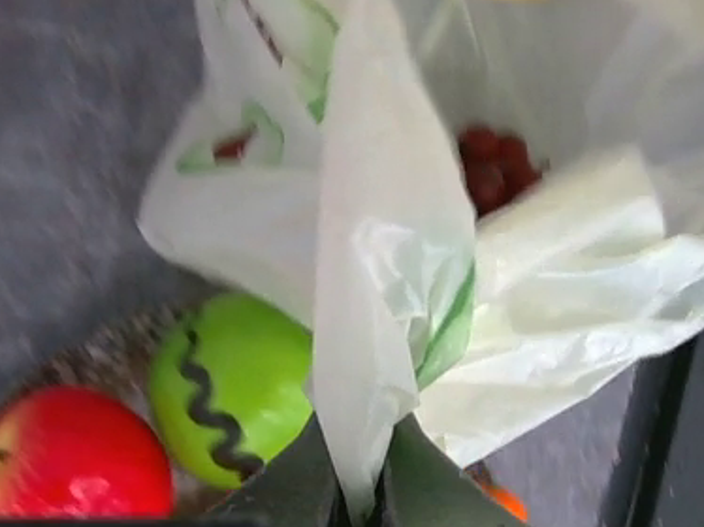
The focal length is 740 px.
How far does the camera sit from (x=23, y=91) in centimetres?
34.9

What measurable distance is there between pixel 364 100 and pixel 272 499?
0.213 ft

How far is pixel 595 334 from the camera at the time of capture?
18.7 cm

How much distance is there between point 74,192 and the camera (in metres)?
0.353

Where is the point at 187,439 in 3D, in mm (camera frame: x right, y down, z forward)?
(-65, 70, 290)

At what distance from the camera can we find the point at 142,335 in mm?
343

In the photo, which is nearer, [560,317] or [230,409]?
[560,317]

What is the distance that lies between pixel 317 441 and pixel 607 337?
4.29 inches

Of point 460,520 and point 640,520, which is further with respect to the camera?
point 640,520

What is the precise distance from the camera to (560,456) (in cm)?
42.1

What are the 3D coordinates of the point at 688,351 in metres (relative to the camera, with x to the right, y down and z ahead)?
(0.210, 0.055, 0.451)

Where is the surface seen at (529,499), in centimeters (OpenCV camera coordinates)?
(10.2, 13.6, 41.4)

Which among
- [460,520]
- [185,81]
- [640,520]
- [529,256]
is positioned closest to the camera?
[460,520]

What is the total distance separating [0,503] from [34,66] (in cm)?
19.8

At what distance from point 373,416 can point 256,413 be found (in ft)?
0.619

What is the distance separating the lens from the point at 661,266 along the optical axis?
0.596 feet

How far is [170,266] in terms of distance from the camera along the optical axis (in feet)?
1.193

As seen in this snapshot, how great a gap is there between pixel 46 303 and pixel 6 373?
3.6cm

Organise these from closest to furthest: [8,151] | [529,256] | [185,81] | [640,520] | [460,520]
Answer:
[460,520] → [529,256] → [8,151] → [185,81] → [640,520]

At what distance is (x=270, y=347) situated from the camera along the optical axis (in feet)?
0.971

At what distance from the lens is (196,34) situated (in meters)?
0.372

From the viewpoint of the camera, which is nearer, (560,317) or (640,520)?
(560,317)

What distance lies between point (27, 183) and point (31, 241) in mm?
27
